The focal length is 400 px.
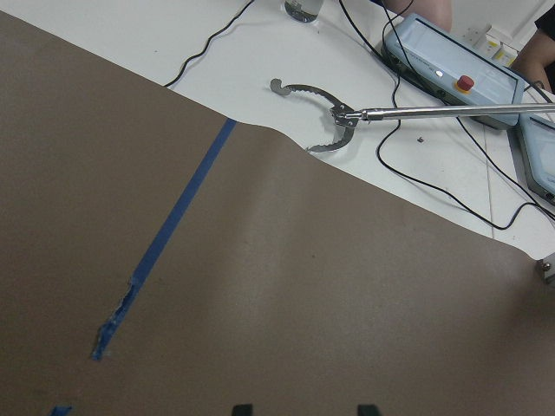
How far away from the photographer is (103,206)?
1.021ft

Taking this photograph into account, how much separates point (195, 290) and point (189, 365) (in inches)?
2.09

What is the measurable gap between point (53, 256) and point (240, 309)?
136 millimetres

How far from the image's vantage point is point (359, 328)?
0.324 meters

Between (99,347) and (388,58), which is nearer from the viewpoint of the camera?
(99,347)

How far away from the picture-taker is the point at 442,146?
70.0cm

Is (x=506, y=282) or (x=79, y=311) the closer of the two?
(x=79, y=311)

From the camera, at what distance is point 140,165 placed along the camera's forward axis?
1.128 ft

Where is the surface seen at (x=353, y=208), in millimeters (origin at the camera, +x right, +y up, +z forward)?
(74, 2, 397)

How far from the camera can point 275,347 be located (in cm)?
29.4

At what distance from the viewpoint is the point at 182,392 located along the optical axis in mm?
257

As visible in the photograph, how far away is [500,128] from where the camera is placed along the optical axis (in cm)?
79.0

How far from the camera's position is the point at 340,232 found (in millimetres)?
374

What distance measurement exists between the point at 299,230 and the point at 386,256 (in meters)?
0.087

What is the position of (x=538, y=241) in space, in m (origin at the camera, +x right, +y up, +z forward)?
(0.412, -0.049, 0.637)

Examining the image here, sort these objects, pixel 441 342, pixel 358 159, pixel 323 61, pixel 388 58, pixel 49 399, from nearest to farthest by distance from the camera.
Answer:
pixel 49 399 < pixel 441 342 < pixel 358 159 < pixel 323 61 < pixel 388 58

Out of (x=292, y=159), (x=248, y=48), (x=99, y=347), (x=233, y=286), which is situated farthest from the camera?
(x=248, y=48)

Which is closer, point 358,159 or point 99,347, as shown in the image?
point 99,347

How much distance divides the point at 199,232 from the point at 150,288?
0.060m

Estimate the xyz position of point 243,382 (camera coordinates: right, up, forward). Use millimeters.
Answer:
(-23, -116, 272)

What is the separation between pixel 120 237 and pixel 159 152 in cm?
9.3

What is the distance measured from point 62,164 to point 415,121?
58.7 cm

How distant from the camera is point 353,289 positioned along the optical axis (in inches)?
13.54
